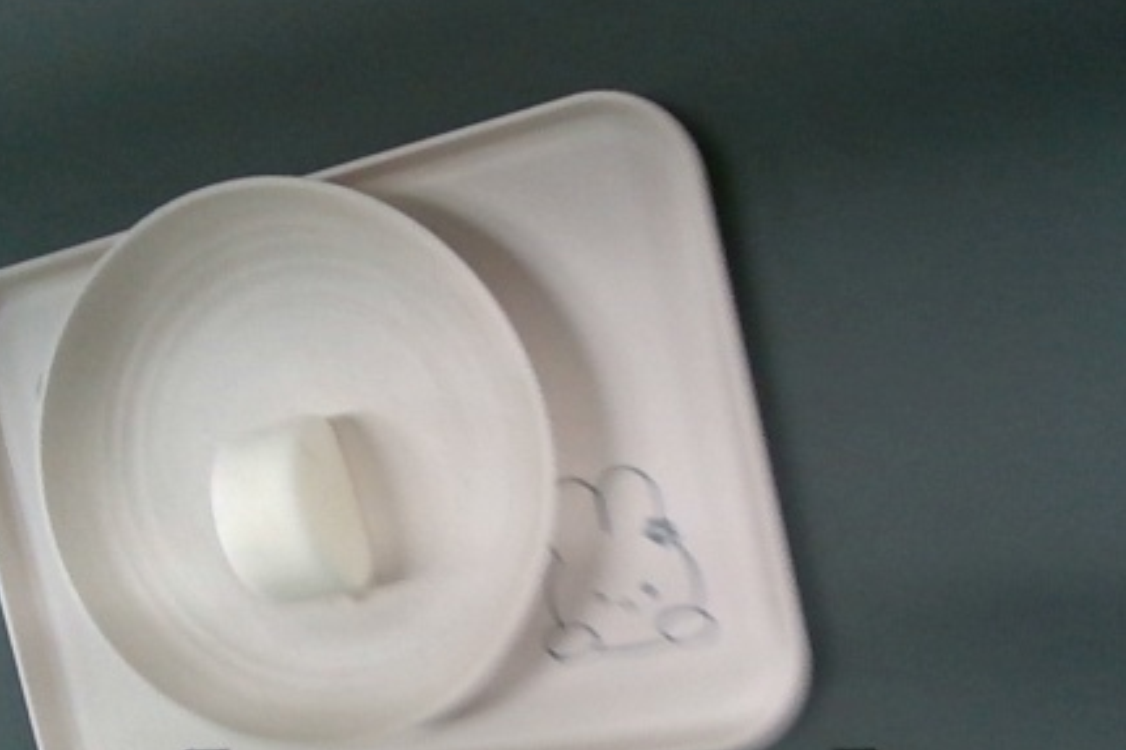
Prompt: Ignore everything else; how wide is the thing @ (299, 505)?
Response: About 0.046 m

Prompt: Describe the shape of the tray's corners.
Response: rounded

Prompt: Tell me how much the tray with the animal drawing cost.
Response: I can't tell the tray's price from a photo.

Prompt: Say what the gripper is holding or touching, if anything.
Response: nothing visible

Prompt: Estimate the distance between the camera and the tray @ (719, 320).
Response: About 0.321 m

